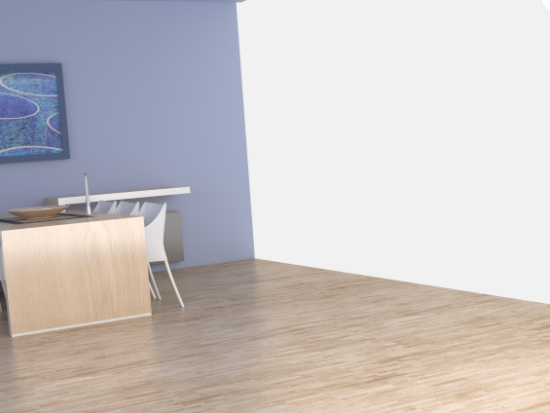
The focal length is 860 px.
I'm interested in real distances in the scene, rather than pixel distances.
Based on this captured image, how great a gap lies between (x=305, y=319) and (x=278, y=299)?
0.89 meters

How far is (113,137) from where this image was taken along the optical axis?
8451mm

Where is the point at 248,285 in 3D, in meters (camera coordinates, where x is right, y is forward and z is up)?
(-0.22, 7.29, -0.67)

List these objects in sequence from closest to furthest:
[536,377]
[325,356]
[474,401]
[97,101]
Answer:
[474,401] → [536,377] → [325,356] → [97,101]

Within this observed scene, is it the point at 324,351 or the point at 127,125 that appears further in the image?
the point at 127,125

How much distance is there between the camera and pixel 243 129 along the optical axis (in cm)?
914

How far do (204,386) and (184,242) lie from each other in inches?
187

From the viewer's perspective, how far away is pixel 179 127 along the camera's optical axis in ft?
28.8

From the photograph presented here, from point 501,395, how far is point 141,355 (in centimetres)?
213

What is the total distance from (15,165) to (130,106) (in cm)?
128

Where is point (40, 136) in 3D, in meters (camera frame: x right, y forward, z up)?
(-2.20, 8.04, 0.65)

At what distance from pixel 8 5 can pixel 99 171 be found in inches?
69.0

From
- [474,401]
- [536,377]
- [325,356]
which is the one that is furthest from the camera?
[325,356]

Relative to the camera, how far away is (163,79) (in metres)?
8.69

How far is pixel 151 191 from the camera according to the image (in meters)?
8.16

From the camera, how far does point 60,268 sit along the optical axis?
5.87 m

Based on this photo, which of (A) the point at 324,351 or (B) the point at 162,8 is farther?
(B) the point at 162,8

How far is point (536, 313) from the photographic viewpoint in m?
5.35

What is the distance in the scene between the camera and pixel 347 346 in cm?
480

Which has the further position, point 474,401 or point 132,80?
point 132,80

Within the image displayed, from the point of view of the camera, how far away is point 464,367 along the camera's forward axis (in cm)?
418

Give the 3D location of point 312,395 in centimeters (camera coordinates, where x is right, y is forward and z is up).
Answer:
(17, 386, -85)

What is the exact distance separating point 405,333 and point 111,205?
356 centimetres
